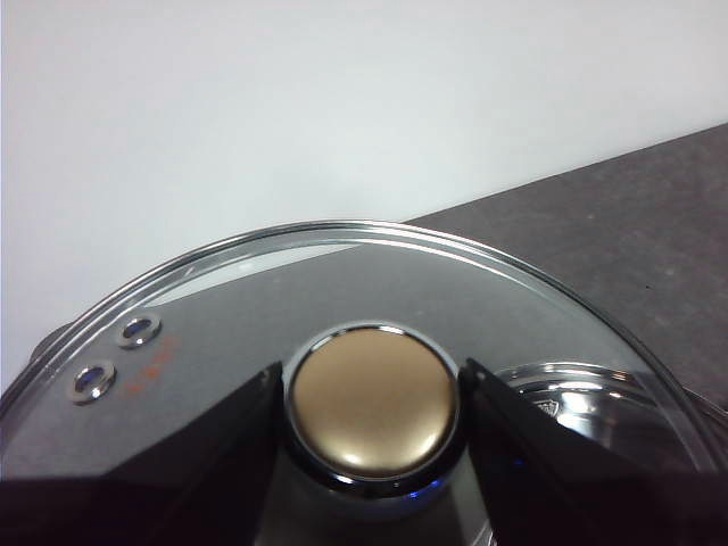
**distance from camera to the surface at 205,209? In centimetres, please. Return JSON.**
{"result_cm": 74.5}

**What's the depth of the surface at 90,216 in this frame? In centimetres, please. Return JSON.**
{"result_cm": 70.5}

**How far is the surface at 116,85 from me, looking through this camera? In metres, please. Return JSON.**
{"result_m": 0.619}

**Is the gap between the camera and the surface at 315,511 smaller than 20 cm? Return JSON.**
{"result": true}

